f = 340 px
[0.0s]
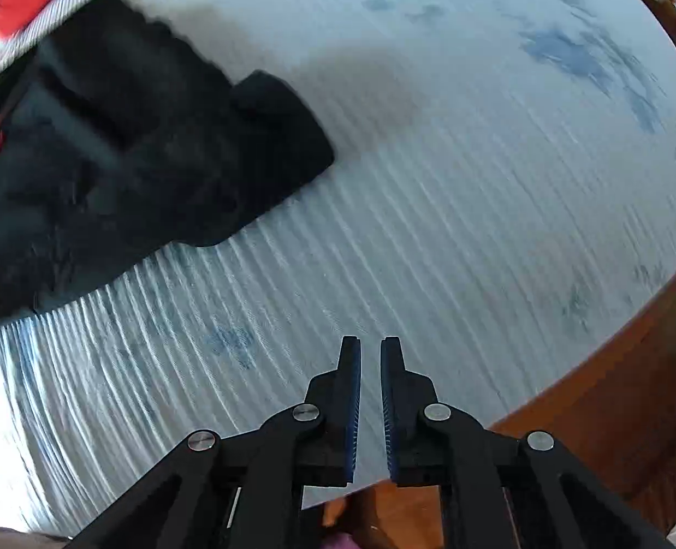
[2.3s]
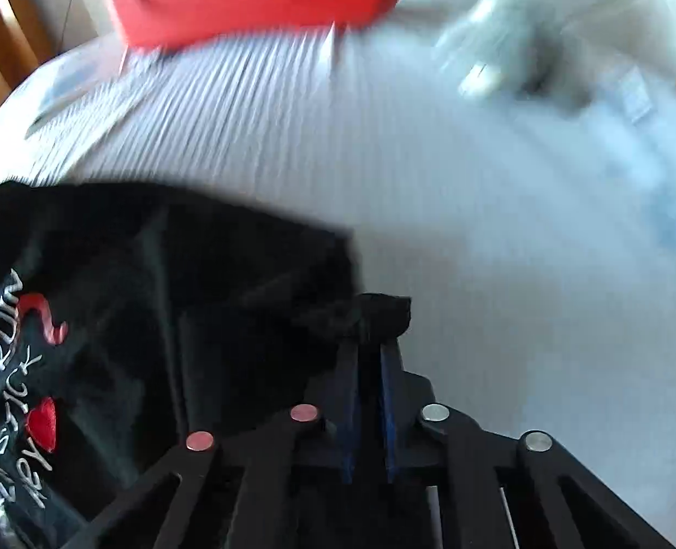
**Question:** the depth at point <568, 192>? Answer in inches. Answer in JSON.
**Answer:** {"value_in": 7.2}

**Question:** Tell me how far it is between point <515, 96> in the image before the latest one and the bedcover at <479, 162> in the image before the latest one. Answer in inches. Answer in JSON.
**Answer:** {"value_in": 2.4}

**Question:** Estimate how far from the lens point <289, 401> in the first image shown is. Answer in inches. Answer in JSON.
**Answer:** {"value_in": 6.2}

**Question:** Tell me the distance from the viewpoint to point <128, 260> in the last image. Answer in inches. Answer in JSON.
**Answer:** {"value_in": 7.4}

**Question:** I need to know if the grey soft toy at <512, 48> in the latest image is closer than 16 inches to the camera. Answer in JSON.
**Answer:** {"value": true}

